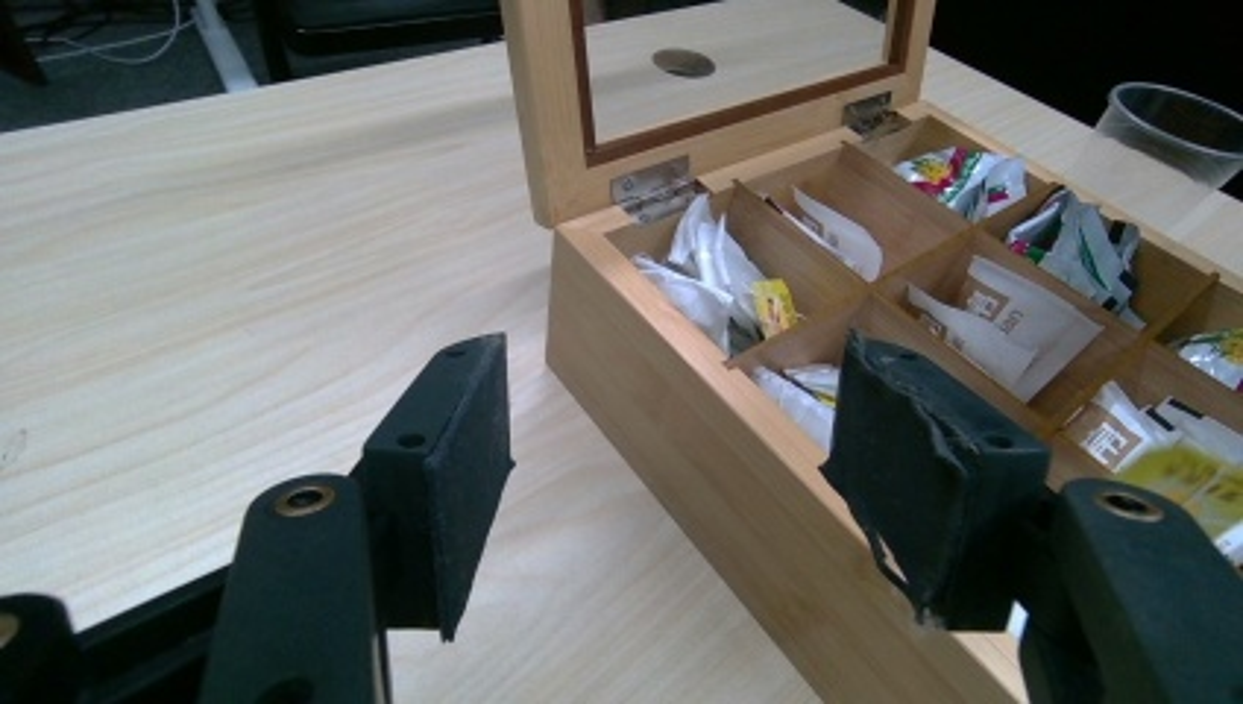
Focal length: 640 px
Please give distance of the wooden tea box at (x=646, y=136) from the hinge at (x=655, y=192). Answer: Roughly 2.1 centimeters in a straight line.
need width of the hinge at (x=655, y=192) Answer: I'd estimate 1.9 centimeters.
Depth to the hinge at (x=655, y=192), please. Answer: Depth: 24.3 centimeters.
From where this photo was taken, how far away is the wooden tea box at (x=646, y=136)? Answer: Looks like 23.8 centimeters.
